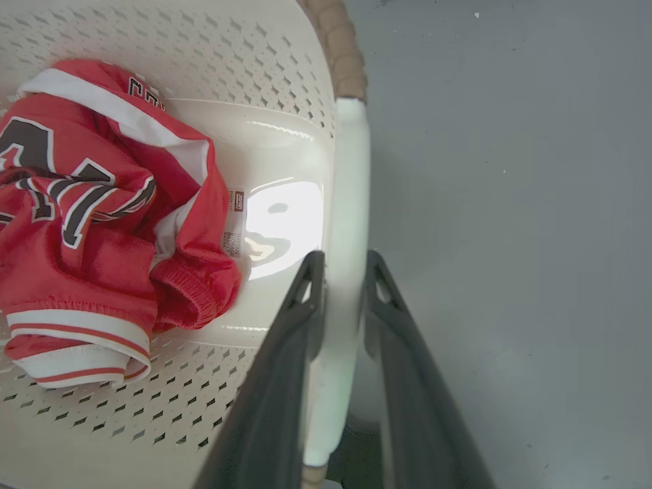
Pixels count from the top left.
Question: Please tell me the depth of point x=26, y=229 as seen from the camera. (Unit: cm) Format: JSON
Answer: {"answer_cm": 19.7}

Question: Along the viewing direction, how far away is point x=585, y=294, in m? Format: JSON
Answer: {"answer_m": 0.257}

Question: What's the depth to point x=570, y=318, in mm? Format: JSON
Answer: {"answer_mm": 256}

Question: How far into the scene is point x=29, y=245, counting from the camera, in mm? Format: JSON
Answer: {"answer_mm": 196}

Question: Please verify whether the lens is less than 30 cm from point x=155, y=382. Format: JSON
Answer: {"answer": true}

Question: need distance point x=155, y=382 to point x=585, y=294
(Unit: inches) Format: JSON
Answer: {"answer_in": 12.5}

